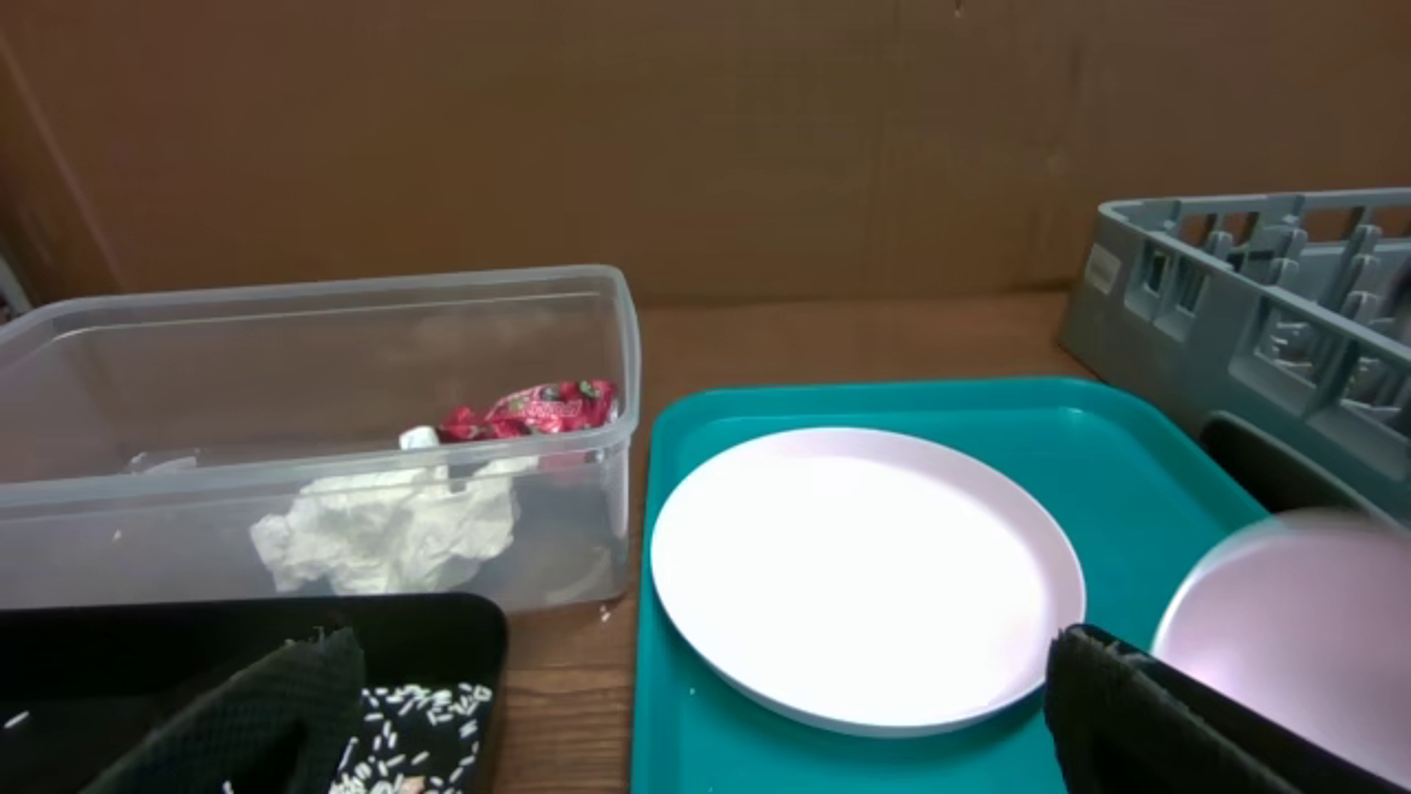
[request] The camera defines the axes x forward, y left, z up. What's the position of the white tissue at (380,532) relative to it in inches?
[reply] 11.0, 5.0, -2.0
